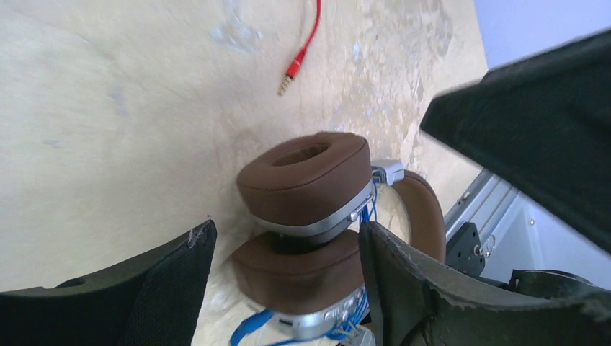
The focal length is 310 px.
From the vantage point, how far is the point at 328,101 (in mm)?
248

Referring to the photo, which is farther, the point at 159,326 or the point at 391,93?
the point at 391,93

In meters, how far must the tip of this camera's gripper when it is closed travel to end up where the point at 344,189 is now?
0.035

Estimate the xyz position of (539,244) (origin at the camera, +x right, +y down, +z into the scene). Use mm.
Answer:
(402, 120, 537)

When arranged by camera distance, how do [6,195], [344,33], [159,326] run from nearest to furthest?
1. [159,326]
2. [6,195]
3. [344,33]

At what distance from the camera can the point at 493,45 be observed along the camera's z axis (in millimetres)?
427

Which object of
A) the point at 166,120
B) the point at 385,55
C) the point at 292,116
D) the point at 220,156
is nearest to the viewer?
the point at 166,120

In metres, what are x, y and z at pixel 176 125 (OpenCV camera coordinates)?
(-0.077, -0.029, 0.177)

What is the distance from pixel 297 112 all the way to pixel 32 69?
5.84 inches

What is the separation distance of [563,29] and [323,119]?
1.168 feet

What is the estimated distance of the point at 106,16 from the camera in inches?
6.13

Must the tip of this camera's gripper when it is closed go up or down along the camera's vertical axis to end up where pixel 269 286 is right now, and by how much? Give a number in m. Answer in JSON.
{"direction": "down", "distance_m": 0.031}

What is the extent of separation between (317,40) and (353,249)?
16.3 centimetres

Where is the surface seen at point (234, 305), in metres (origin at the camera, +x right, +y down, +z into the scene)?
(-0.049, 0.084, 0.201)

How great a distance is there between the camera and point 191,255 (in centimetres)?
11.5

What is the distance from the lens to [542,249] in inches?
21.07

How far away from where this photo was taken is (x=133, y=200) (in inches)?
6.47

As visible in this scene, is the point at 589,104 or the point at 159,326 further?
the point at 159,326

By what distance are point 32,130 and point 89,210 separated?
0.141ft

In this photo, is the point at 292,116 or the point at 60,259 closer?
the point at 60,259

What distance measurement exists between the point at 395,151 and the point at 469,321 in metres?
0.255

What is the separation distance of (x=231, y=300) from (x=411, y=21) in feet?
1.006

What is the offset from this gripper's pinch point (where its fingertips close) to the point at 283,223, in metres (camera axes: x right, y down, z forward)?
(-0.006, 0.000, 0.014)

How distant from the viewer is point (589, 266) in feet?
1.591

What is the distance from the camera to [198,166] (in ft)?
0.608

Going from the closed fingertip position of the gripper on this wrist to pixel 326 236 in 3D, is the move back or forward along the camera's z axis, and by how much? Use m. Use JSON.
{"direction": "forward", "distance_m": 0.019}

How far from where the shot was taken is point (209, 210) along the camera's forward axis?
0.623 ft
